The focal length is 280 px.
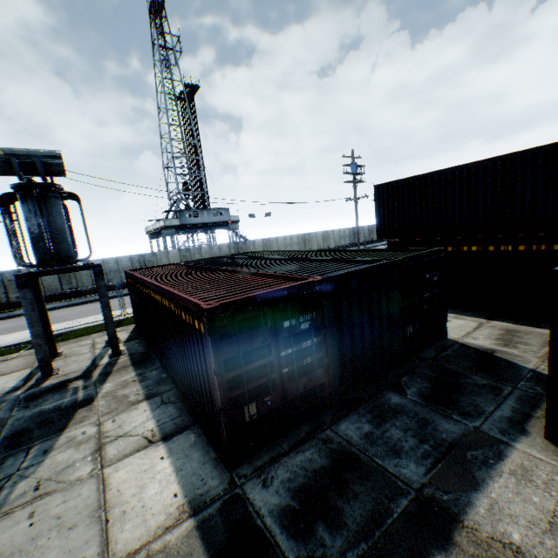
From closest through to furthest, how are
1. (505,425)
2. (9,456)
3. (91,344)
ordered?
(505,425)
(9,456)
(91,344)

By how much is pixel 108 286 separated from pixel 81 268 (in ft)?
66.3

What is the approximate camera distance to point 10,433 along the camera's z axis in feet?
22.2

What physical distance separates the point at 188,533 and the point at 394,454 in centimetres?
350

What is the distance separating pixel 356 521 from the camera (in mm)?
3889

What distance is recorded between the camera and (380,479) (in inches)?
177

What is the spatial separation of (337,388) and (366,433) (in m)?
1.16

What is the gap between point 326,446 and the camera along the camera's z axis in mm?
5270

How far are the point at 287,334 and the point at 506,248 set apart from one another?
966 centimetres

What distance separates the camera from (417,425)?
18.2 feet

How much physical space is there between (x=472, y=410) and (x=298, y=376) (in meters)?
3.69

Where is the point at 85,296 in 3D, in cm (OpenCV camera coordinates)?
(-1847, 171, 2669)

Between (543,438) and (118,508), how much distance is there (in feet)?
24.0

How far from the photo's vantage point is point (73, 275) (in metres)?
26.2

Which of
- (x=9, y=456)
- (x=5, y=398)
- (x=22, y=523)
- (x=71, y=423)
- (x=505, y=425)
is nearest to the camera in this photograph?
(x=22, y=523)

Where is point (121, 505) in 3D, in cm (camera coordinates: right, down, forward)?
(-256, 369, 455)

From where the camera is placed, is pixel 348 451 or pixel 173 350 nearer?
pixel 348 451

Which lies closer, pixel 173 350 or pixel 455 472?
pixel 455 472

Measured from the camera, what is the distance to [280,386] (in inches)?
217

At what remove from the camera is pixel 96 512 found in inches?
176

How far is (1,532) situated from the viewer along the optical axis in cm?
432

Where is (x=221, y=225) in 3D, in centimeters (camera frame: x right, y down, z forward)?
(-843, -792, 4119)

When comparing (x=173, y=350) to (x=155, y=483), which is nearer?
(x=155, y=483)
